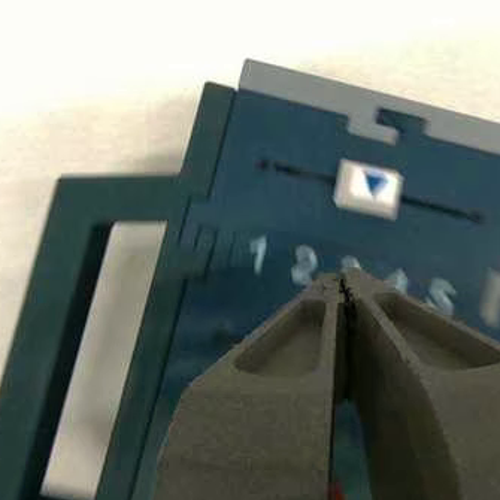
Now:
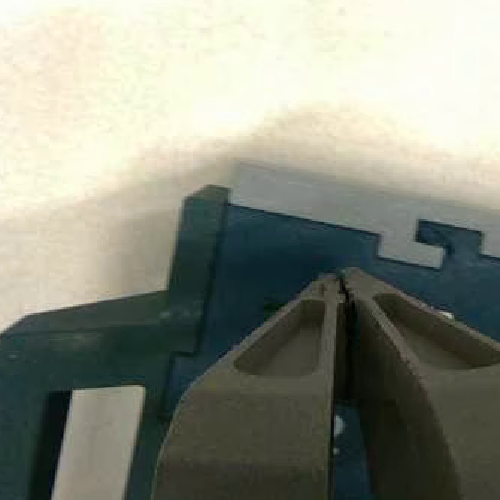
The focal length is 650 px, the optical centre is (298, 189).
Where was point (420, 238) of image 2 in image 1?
[379, 121]
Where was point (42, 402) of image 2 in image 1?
[87, 231]
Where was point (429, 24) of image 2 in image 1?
[398, 9]
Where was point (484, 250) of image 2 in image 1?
[428, 133]
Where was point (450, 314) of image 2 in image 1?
[401, 178]
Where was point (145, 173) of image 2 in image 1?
[164, 117]
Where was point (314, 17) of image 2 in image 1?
out of view
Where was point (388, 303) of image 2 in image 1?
on the gripper
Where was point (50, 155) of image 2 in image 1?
[87, 99]
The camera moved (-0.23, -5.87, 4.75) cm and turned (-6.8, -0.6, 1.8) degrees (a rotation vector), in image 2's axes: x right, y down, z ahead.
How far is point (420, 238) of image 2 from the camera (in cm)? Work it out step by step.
In image 1: (379, 121)
Lens distortion: small
Corrected for the turn = (379, 121) rotated by (6.8, 0.6, -1.8) degrees = (384, 39)
Parallax in y = 39 - 238 = -199 px
Pixels from centre = 39 - 189 = -150 px
Depth = (focal length * move down - pixels from centre * move ahead) / parallax = (650 * (-5.87) - (-150) * 4.75) / (-199) = (-3815.5 - (-712.5)) / (-199) = -3103 / (-199) = 15.6 cm
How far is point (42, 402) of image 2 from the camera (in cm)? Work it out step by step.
In image 1: (87, 231)
Lens distortion: small
Corrected for the turn = (87, 231) rotated by (6.8, 0.6, -1.8) degrees = (95, 160)
Parallax in y = 160 - 402 = -242 px
Pixels from centre = 160 - 189 = -29 px
Depth = (focal length * move down - pixels from centre * move ahead) / parallax = (650 * (-5.87) - (-29) * 4.75) / (-242) = (-3815.5 - (-137.75)) / (-242) = -3677.75 / (-242) = 15.2 cm
